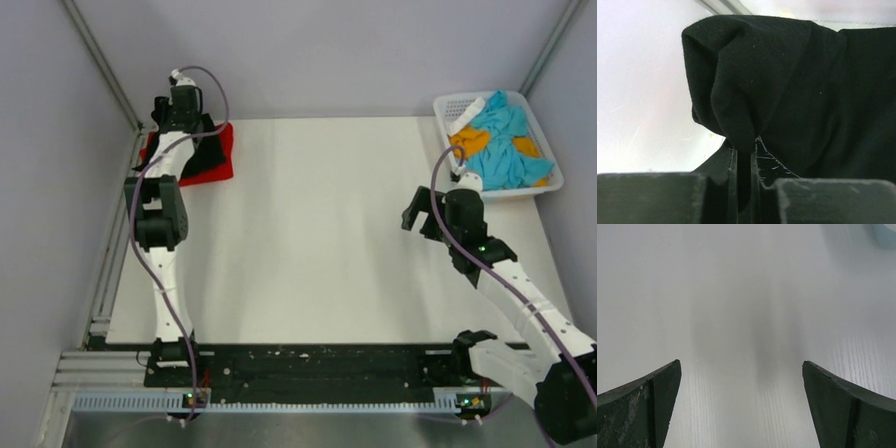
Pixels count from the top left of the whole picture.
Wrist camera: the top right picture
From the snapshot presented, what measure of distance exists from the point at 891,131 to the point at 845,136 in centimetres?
3.5

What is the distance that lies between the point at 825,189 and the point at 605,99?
274 millimetres

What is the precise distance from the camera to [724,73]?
0.094 meters

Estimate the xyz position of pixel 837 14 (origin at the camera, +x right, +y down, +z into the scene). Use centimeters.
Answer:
(11.0, -11.8, 24.1)

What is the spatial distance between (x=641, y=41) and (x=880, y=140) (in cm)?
27.6

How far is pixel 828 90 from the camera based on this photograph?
165 mm

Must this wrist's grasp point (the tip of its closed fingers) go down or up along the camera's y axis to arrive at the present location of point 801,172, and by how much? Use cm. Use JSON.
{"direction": "down", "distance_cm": 3.1}

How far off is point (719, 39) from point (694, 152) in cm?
31.4

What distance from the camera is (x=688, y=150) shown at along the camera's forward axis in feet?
1.201

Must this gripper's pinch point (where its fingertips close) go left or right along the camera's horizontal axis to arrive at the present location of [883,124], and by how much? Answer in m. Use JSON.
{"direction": "right", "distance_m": 0.113}

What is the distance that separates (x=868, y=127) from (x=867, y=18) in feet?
0.453

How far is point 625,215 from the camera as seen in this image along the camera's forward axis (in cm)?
3.0

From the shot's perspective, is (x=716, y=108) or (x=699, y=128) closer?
(x=716, y=108)

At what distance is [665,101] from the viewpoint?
29.9cm

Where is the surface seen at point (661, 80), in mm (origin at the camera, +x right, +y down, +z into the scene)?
(-121, -45, 285)

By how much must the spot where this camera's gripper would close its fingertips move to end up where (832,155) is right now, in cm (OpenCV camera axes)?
(7.3, 1.7, 1.9)

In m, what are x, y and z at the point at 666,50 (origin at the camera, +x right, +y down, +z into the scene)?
(-0.111, -0.085, 0.277)

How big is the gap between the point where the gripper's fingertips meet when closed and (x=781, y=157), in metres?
0.035

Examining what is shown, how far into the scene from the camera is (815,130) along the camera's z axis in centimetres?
16.2

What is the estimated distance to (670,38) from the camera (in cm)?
27.5

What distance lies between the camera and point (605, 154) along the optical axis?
25.5 cm

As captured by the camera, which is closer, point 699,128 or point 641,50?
point 641,50

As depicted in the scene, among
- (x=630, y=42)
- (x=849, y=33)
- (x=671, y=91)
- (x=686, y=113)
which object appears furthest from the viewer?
(x=686, y=113)

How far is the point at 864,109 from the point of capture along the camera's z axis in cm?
16.9

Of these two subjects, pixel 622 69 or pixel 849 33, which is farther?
pixel 622 69

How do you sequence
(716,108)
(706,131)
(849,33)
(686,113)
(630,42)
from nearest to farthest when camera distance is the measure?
(716,108) → (849,33) → (630,42) → (686,113) → (706,131)
